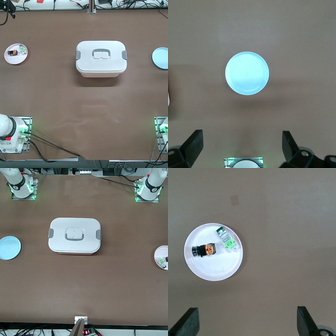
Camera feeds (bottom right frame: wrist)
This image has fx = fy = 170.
Operator: camera view, up or down, to get the fingers pointed at the orange switch at pixel 204,250
Answer in a sentence.
Robot: For the fingers to point right at the orange switch at pixel 204,250, the wrist-cam view says move up.
Operator: How far to the side of the end effector does the small white plate at pixel 215,270 lie? Answer in a sentence.
Robot: The left/right gap between the gripper fingers and the small white plate at pixel 215,270 measures 13.6 cm left.
Operator: Along the gripper's pointing direction, would the orange switch at pixel 204,250 lie beyond a 22 cm advance?
Robot: yes
Operator: What is the remaining forward travel for the fingers to reach the small white plate at pixel 215,270? Answer in a sentence.
Robot: The gripper's remaining advance to be level with the small white plate at pixel 215,270 is 38.2 cm.
Operator: lateral delta fingertips to the orange switch at pixel 204,250
Answer in a sentence.
Robot: To line the gripper up with the orange switch at pixel 204,250, it needs to move 15.9 cm left.
